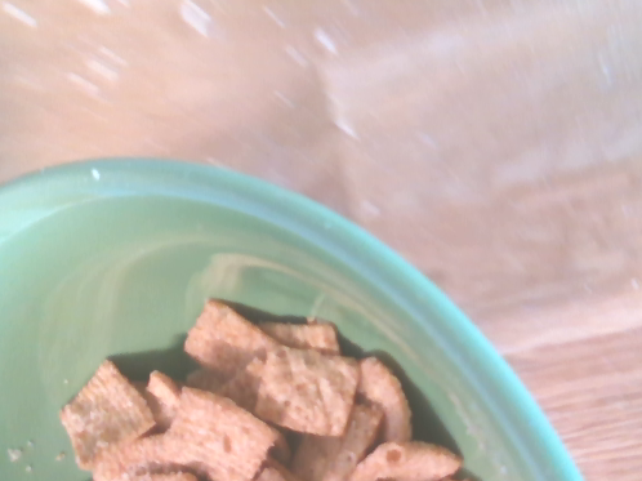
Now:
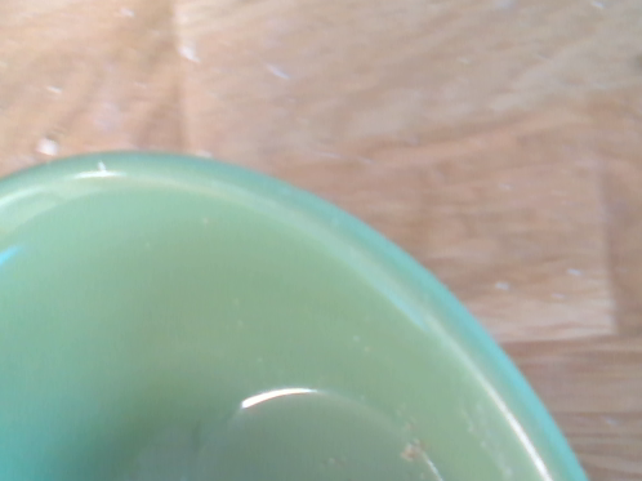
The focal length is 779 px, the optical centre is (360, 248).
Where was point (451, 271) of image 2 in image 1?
[593, 278]
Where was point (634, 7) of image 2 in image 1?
out of view
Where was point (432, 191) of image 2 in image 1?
[569, 221]
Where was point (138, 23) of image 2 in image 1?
[297, 111]
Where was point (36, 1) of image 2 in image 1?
[193, 96]
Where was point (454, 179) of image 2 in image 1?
[585, 211]
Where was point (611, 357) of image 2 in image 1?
out of view
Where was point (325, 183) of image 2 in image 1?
[480, 223]
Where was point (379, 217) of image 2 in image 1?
[529, 244]
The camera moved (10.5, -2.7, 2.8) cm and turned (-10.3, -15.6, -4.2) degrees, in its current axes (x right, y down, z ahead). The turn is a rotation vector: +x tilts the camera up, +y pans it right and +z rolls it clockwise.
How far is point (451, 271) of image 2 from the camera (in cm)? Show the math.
In image 1: (593, 278)
Lens distortion: small
Corrected for the turn = (593, 278) rotated by (10.3, 15.6, 4.2) degrees = (857, 159)
Parallax in x = 857 - 451 = 406 px
Pixels from centre = 857 - 360 = 497 px
Depth = (focal length · move right - pixels from centre · move ahead) / parallax = (779 · 10.5 - 497 · 2.8) / 406 = (8179.5 - 1391.6) / 406 = 6787.9 / 406 = 16.7 cm
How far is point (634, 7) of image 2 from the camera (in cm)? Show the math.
In image 1: out of view, so can't triangulate
Depth ≈ 15.2 cm
